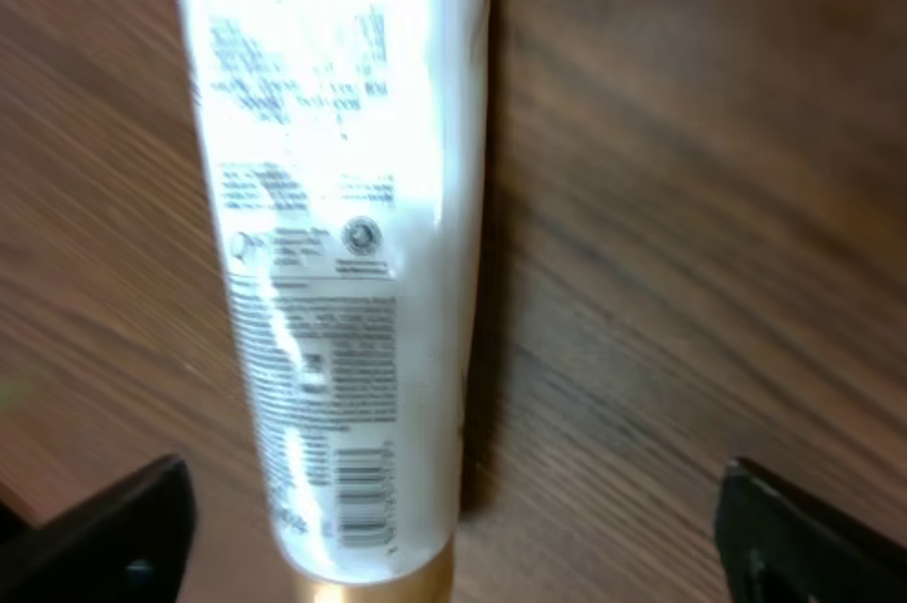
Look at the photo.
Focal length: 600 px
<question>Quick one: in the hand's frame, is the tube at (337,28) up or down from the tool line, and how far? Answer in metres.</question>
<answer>You'd move 0.067 m up.</answer>
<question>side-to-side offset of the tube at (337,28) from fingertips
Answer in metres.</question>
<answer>Roughly 0.021 m left.</answer>
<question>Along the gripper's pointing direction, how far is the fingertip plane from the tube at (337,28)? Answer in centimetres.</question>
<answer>4.5 cm from the fingertips.</answer>
